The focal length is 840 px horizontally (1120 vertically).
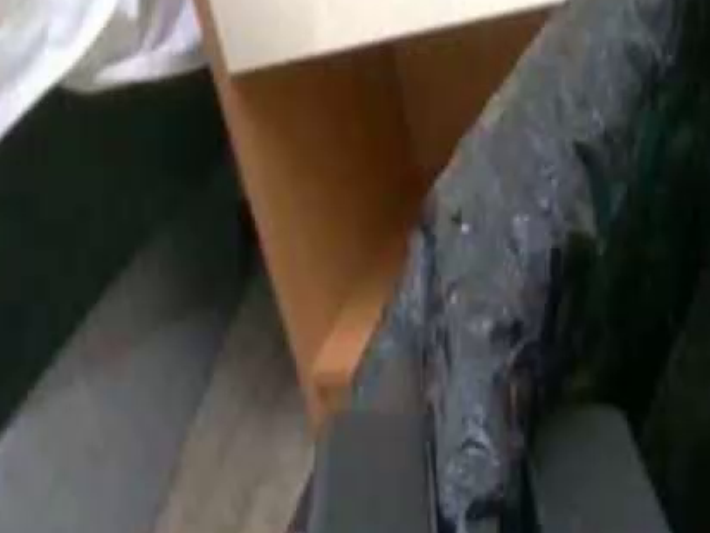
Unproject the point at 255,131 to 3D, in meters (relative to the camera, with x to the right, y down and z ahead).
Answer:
(-0.076, -0.077, 0.676)

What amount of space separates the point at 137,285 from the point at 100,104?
14.6cm

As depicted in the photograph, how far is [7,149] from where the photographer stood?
57.7 cm

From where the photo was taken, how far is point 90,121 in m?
0.66

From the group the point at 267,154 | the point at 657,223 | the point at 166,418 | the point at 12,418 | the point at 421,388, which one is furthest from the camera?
the point at 166,418

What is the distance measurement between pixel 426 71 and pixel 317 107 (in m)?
0.21

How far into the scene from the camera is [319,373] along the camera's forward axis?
2.452 feet

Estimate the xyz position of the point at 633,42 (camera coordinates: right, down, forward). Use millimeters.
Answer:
(46, -27, 140)

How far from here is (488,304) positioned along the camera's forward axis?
0.385ft

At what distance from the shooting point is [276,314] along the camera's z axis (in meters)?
0.97

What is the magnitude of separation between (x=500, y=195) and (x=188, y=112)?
0.72 metres

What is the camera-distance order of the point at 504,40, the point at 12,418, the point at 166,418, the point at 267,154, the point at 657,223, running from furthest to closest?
the point at 504,40
the point at 166,418
the point at 267,154
the point at 12,418
the point at 657,223

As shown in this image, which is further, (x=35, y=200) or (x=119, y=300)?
(x=119, y=300)

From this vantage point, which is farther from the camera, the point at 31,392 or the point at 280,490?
the point at 280,490

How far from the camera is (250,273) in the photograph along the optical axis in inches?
41.24

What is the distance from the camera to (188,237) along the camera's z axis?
0.90 m

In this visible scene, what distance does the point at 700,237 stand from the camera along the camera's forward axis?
0.560ft

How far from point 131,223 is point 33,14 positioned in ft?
0.77

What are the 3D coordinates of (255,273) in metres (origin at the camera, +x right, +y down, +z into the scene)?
(-0.120, 0.008, 1.047)

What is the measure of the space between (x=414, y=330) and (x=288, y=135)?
598 mm

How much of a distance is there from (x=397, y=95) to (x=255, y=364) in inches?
10.54

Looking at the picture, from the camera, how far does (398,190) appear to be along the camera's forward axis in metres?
0.93
